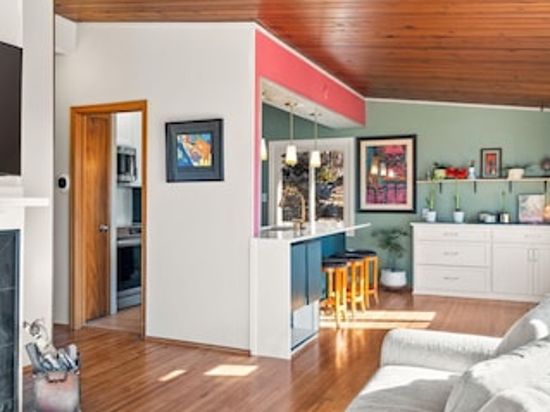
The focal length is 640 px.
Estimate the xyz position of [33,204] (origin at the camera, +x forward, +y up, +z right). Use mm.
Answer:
(3285, 9, -1270)

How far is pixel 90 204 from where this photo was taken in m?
5.80

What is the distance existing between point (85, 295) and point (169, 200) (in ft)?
4.39

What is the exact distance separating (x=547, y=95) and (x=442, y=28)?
3.08 meters

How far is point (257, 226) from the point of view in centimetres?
501

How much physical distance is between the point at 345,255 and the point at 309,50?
2.07 meters

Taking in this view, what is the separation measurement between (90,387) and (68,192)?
2.30 metres

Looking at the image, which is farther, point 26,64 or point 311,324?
point 311,324

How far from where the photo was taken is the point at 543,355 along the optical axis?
6.04 feet

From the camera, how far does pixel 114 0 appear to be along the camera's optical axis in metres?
4.58

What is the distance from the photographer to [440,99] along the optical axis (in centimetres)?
812

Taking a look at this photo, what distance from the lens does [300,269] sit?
16.6ft

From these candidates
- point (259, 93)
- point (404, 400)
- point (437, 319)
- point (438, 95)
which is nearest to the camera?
point (404, 400)

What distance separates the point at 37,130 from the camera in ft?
13.9

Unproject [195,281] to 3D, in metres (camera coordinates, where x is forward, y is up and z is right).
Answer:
(5.05, -0.60, -0.64)

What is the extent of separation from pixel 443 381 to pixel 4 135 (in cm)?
237

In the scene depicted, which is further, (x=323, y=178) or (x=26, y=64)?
(x=323, y=178)

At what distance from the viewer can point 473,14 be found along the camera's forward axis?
4.10m

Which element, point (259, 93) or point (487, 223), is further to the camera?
point (487, 223)

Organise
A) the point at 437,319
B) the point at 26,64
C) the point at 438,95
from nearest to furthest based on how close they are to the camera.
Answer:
the point at 26,64, the point at 437,319, the point at 438,95

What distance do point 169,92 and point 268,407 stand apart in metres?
2.71

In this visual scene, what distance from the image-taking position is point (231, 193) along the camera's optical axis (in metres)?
4.96

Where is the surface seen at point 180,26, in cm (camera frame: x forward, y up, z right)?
(508, 143, -76)
